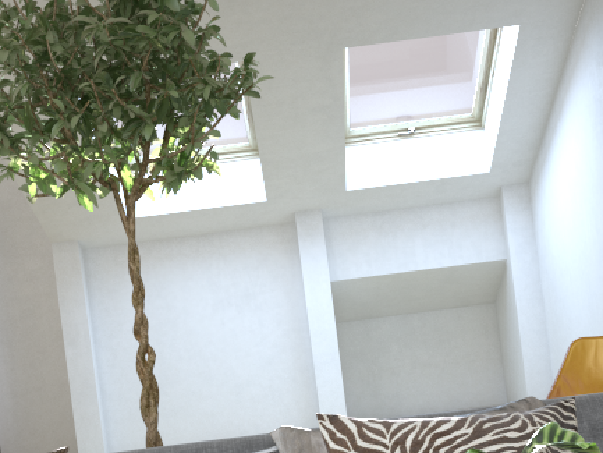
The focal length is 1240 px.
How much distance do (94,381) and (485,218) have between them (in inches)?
127

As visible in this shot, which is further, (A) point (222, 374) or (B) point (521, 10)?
(A) point (222, 374)

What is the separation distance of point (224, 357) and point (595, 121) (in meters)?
3.50

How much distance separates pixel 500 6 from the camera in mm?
7266

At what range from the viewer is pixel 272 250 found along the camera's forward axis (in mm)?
9487

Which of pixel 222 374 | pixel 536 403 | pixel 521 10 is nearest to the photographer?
pixel 536 403

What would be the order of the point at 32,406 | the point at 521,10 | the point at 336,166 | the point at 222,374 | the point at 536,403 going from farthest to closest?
the point at 32,406, the point at 222,374, the point at 336,166, the point at 521,10, the point at 536,403

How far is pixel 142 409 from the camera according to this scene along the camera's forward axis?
3313 mm

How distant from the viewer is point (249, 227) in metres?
9.49

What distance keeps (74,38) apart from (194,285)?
6.29 m

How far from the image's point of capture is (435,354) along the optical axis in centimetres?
1027

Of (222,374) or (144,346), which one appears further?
(222,374)

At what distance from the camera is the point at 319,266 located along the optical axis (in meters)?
9.31

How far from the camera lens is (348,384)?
10.3m

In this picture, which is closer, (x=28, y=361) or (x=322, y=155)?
(x=322, y=155)

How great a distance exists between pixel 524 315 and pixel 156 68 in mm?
6233

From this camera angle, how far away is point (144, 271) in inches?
373

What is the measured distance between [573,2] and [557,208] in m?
1.68

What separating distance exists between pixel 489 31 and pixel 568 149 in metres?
0.92

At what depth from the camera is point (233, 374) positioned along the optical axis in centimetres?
942

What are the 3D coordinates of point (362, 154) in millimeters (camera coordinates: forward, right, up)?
(9146, 446, 522)

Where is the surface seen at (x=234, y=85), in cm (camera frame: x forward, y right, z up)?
(355, -19, 39)

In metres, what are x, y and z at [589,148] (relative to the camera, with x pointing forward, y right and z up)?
(7.53, 1.73, 0.46)
